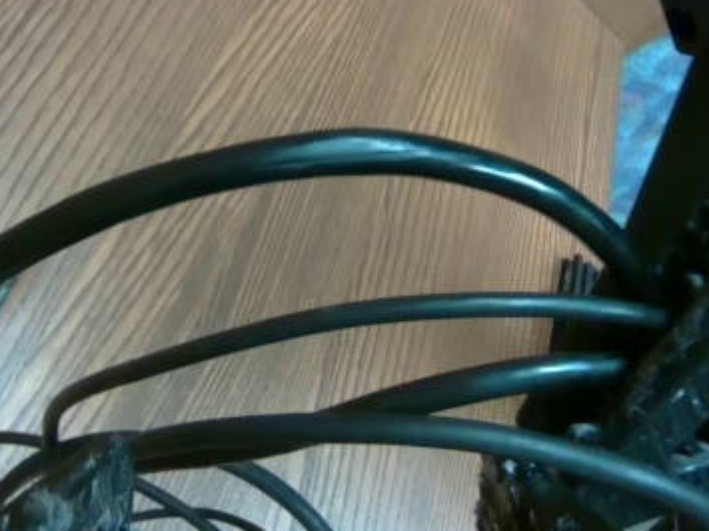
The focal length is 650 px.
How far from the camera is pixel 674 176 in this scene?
0.331ft

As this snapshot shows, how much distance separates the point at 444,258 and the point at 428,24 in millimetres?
246

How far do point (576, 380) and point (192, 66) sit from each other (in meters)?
0.416

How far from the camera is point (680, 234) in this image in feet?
0.319

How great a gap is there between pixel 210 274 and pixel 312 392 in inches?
4.02

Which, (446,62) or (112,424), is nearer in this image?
(112,424)

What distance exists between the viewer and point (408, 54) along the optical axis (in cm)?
59.8

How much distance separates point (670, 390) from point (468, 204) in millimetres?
501

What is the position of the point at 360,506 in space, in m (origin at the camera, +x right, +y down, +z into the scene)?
(0.003, 0.155, 0.426)

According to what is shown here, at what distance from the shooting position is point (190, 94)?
0.444 meters

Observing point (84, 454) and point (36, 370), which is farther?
point (36, 370)

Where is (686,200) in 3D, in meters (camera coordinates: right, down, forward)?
(0.049, -0.010, 0.098)

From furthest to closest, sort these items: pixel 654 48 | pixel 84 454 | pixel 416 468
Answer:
pixel 654 48, pixel 416 468, pixel 84 454

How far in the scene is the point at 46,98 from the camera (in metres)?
0.381

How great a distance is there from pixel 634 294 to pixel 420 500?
0.389 meters

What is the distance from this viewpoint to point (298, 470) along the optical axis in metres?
0.407

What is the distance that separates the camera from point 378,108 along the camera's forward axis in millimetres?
551

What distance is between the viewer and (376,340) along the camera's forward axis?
476 mm

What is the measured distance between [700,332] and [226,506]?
335 millimetres

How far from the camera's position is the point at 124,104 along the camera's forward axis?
411 millimetres

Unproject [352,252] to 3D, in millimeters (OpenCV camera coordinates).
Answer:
(-2, -10, 486)

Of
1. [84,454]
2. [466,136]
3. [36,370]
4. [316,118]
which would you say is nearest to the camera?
[84,454]

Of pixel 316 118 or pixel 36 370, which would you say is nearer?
pixel 36 370
